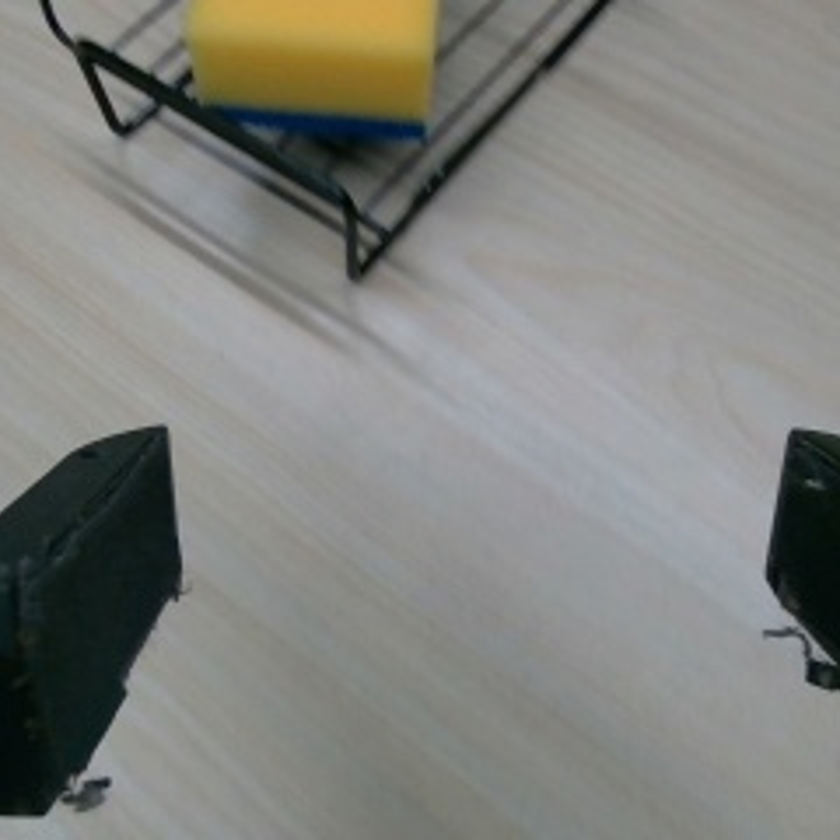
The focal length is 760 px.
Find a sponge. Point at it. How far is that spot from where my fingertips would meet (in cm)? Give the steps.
Where the fingertips would meet: at (464, 463), depth ≈ 11.2 cm
Sponge: at (309, 64), depth ≈ 20.9 cm
Forward = object depth − fingertip depth = 20.9 − 11.2 = 9.7 cm
Right of the fingertips ≈ -3.5 cm
Down from the fingertips ≈ -10.4 cm
Total distance = √(forward² + right² + down²) = √(9.7² + (-3.5)² + (-10.4)²) = 14.6 cm
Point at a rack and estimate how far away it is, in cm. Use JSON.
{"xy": [484, 78], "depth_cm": 29.3}
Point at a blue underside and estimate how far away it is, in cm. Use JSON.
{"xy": [309, 124], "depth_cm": 23.0}
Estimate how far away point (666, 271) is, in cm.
26.0
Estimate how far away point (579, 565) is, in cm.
21.8
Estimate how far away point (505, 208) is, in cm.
26.8
